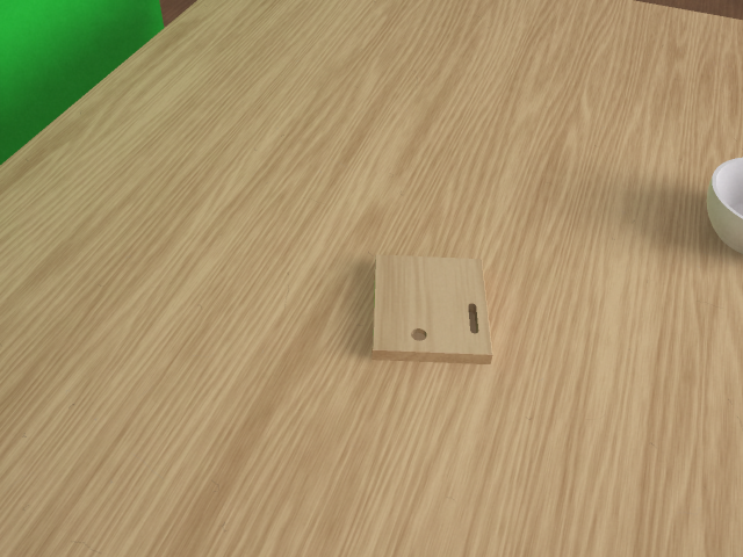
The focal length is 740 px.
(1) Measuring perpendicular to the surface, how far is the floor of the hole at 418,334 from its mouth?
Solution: 0.004 metres
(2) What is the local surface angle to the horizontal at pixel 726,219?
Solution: 82°
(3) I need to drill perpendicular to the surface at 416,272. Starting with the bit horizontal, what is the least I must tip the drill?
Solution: 90°
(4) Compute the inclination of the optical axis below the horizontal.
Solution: 46°
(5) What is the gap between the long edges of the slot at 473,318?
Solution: 0.005 metres
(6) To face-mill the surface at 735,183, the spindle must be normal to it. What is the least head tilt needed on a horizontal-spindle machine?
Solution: 22°
